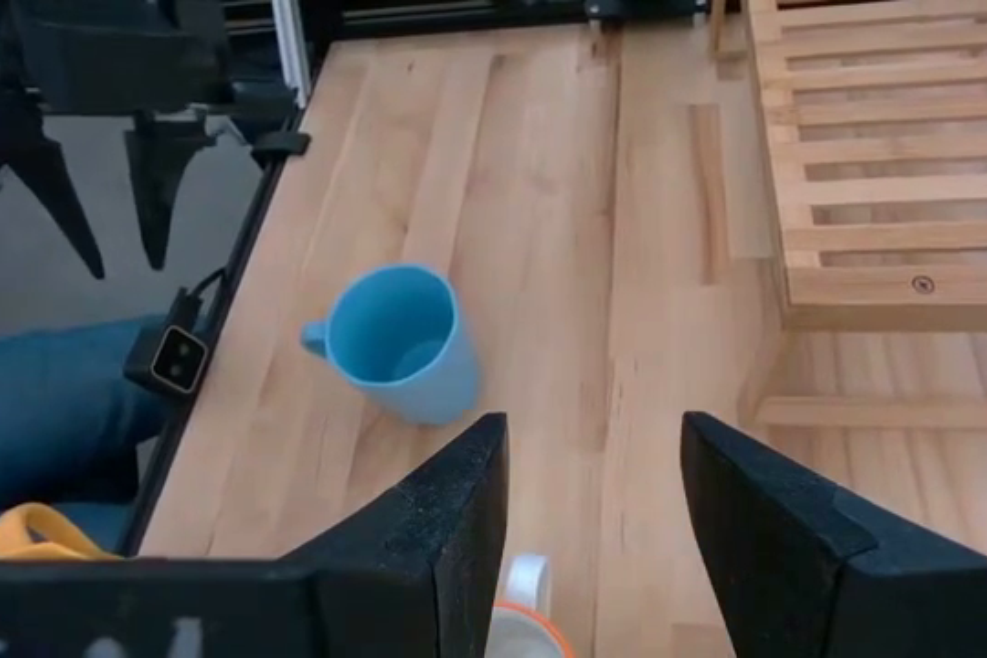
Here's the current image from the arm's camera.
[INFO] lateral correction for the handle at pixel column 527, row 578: 0.8 inches left.
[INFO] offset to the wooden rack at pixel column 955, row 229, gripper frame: 6.9 inches right, then 0.2 inches up, then 6.8 inches forward.
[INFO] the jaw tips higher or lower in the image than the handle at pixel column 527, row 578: Higher.
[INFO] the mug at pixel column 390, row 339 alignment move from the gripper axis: 5.0 inches left, then 4.1 inches down.
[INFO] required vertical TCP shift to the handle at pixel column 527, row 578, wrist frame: 6.4 inches down.
